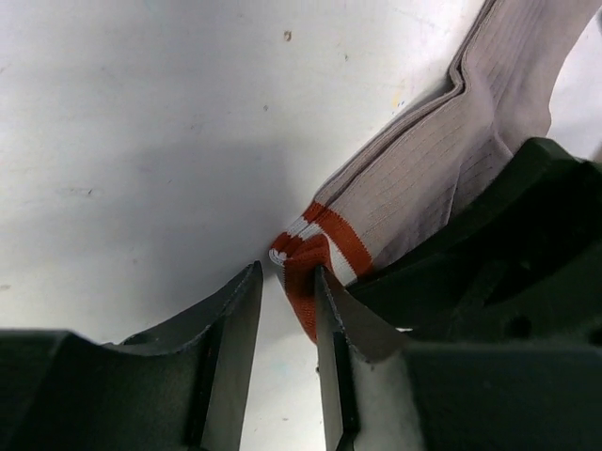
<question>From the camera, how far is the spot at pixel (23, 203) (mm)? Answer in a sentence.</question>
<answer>Seen from the camera, the spot at pixel (23, 203) lies at a depth of 96 millimetres.</answer>
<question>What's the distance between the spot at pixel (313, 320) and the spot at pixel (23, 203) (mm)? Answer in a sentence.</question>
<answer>In the real scene, the spot at pixel (313, 320) and the spot at pixel (23, 203) are separated by 122 millimetres, point to point.</answer>
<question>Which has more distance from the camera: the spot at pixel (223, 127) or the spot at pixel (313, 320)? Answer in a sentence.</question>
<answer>Looking at the spot at pixel (313, 320) and the spot at pixel (223, 127), the one further back is the spot at pixel (313, 320).</answer>
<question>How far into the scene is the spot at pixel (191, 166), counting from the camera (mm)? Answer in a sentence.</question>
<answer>The photo places the spot at pixel (191, 166) at a depth of 116 millimetres.</answer>
